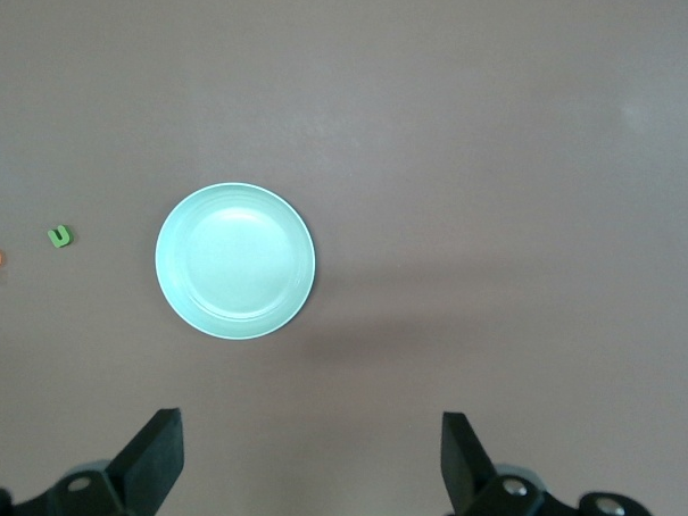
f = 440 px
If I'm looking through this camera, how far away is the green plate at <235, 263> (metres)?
Somewhere near 0.569 m.
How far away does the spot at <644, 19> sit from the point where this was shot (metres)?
Close to 0.540 m.
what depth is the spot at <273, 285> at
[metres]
Somewhere near 0.572 m.
